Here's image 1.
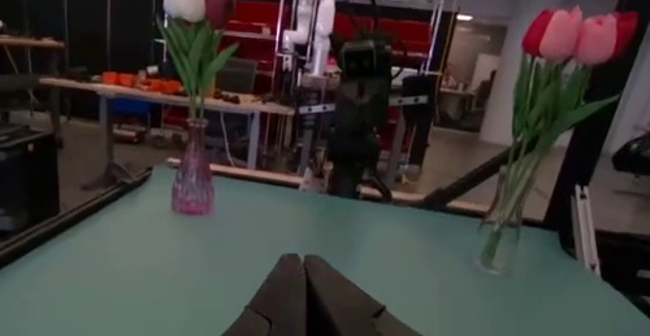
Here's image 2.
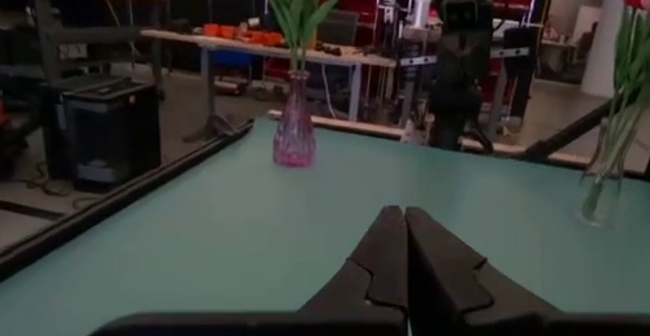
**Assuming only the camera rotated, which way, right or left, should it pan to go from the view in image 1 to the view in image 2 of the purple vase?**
left

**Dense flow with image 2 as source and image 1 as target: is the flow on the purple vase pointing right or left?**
left

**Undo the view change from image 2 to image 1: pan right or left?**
left

